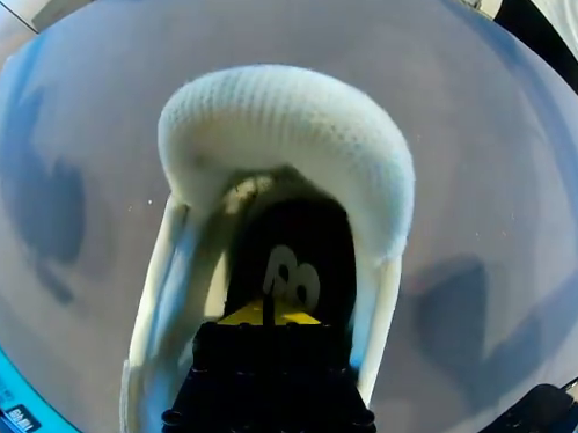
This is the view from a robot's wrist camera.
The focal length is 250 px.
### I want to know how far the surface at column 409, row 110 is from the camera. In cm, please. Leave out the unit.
15.0

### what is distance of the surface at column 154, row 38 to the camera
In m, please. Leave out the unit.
0.163

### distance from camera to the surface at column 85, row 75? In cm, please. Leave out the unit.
16.4

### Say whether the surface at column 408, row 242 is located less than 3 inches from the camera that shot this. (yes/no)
No

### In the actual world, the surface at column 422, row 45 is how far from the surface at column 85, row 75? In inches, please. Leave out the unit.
13.6

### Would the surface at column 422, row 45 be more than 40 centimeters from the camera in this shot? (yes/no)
No

